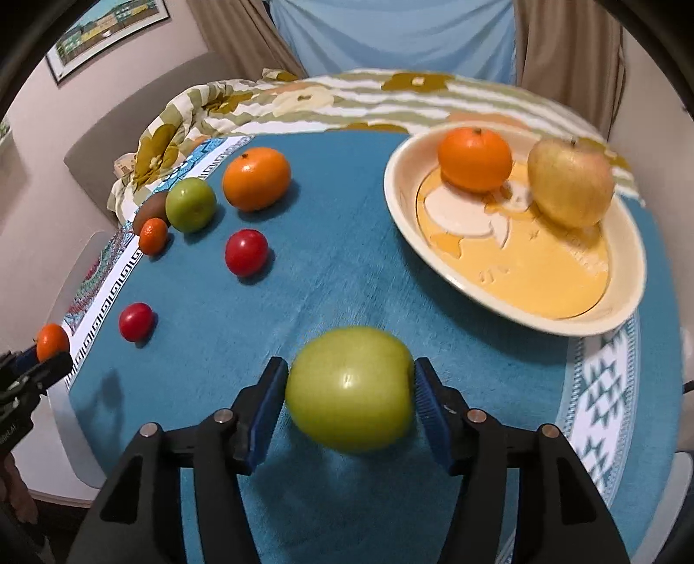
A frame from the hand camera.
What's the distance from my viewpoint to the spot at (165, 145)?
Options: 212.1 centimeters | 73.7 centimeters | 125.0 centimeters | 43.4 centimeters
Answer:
73.7 centimeters
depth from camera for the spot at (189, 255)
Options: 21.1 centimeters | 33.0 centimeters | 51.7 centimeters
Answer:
21.1 centimeters
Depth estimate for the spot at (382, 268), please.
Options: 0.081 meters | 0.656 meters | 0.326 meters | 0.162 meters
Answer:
0.162 meters
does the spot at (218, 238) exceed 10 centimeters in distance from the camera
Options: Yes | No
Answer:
Yes
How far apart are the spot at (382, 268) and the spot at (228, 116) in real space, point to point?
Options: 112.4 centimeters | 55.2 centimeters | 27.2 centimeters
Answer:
112.4 centimeters
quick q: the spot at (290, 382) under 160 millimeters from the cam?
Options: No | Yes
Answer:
Yes
